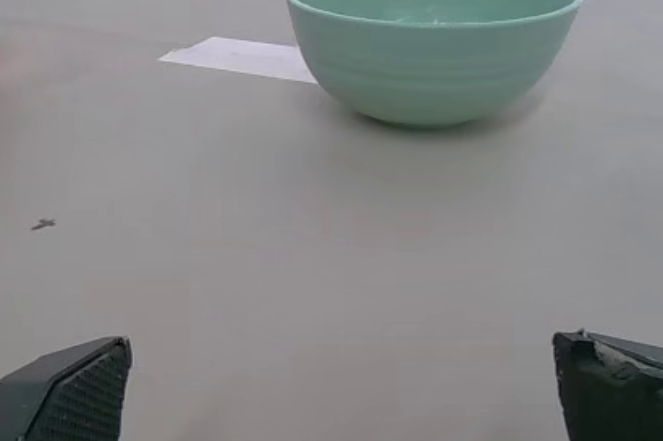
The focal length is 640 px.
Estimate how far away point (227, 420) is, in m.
0.16
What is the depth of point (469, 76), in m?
0.26
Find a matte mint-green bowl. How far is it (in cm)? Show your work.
Location: (430, 62)
Opposite edges: (299, 43), (561, 43)
Size in the image = 561 - 299 = 262 px
Real size ≈ 11.1 cm
Distance = focal length · real size / size in the image = 640 · 11.1 / 262 = 27.1 cm
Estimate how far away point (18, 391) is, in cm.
7.6
